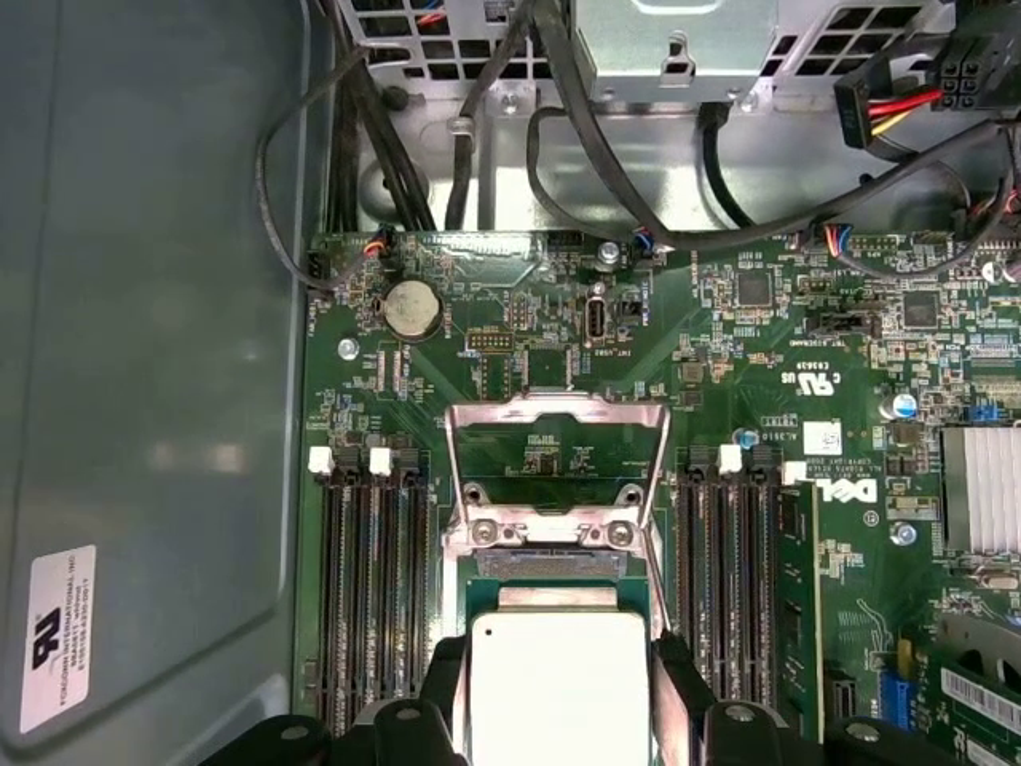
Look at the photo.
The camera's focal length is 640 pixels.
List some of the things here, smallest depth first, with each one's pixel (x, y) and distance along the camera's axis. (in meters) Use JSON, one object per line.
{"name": "black cable", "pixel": [567, 77], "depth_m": 0.160}
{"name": "green motherboard", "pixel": [809, 565], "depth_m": 0.188}
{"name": "silver heatsink", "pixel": [981, 465], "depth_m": 0.207}
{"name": "black cable", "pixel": [883, 147], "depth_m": 0.208}
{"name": "black memory slot", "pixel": [750, 573], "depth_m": 0.213}
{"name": "black memory slot", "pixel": [768, 493], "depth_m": 0.213}
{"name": "black memory slot", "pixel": [705, 599], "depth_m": 0.214}
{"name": "black cable", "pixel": [999, 205], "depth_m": 0.214}
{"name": "metal CPU socket bracket", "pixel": [626, 525], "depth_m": 0.214}
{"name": "black memory slot", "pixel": [718, 533], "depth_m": 0.215}
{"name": "black memory slot", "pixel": [686, 513], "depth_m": 0.217}
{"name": "black memory slot", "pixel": [332, 655], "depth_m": 0.218}
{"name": "black memory slot", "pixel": [361, 549], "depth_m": 0.220}
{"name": "black memory slot", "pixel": [418, 543], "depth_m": 0.220}
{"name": "black memory slot", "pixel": [388, 505], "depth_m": 0.221}
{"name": "black cable", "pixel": [356, 56], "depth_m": 0.226}
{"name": "black cable", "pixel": [712, 117], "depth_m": 0.235}
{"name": "black cable", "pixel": [557, 213], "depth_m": 0.240}
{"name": "black cable", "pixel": [404, 184], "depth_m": 0.247}
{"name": "black cable", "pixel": [463, 152], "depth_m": 0.249}

